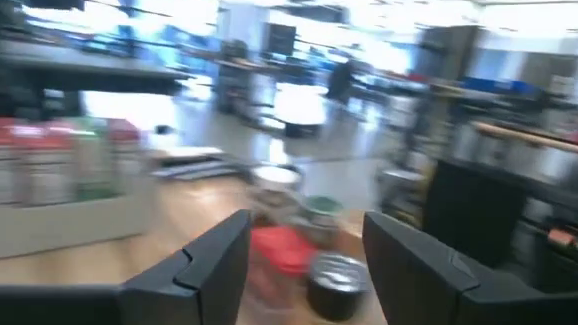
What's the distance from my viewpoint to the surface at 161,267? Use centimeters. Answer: Approximately 7 cm.
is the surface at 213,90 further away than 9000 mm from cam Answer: no
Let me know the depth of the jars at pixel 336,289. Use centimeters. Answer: That's 19 cm.
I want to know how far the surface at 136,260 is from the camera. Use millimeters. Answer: Maybe 360 mm.
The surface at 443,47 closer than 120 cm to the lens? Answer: no
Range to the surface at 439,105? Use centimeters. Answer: Maybe 276 cm.
